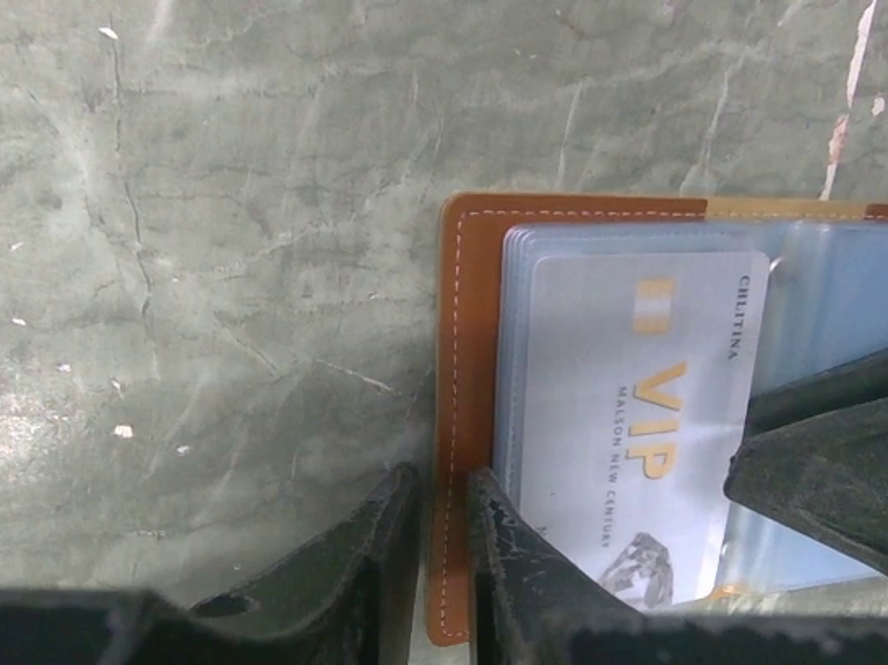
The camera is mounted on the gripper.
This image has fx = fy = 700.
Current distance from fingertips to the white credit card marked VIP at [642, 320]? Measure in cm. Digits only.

5

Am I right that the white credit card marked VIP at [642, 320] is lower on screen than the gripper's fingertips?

no

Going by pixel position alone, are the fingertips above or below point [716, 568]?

above

